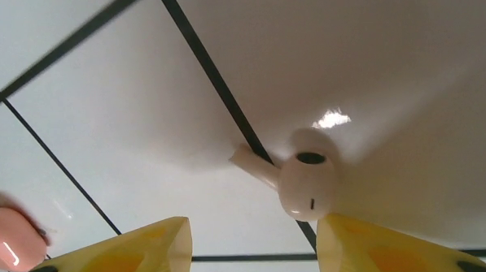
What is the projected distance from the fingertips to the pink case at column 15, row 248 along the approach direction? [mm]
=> ~60 millimeters.
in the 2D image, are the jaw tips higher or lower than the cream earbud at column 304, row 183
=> Lower.
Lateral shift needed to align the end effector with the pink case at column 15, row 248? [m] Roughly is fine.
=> Left 0.13 meters.
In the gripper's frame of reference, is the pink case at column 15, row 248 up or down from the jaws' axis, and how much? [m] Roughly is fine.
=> Down 0.08 meters.
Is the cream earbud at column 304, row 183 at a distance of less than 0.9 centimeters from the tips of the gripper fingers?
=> Nope.
